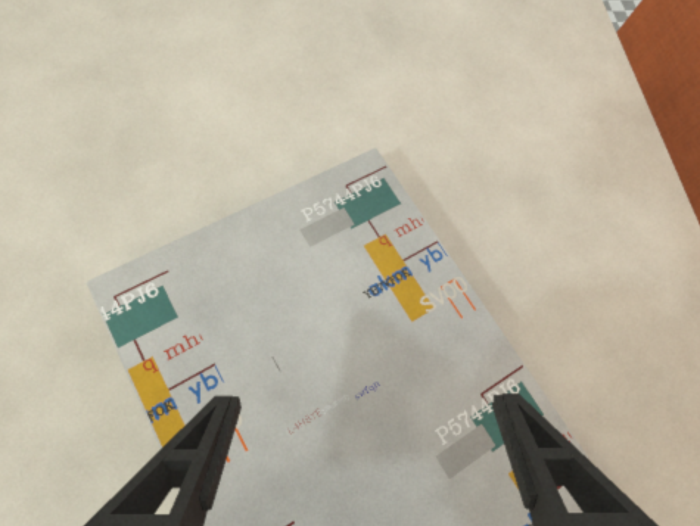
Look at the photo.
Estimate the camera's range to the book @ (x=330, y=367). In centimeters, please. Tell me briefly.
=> The book @ (x=330, y=367) appears at a camera distance of 18.4 centimeters.
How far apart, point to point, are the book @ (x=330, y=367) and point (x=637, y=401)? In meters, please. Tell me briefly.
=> The distance separating the book @ (x=330, y=367) and point (x=637, y=401) is roughly 0.150 meters.
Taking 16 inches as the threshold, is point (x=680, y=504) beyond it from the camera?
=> no
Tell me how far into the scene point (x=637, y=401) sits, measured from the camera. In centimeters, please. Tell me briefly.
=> Relative to the camera, point (x=637, y=401) sits at a depth of 21.8 centimeters.
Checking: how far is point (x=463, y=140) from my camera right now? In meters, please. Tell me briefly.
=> The z-distance from the camera to point (x=463, y=140) is 0.259 meters.
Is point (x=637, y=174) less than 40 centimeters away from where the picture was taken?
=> yes
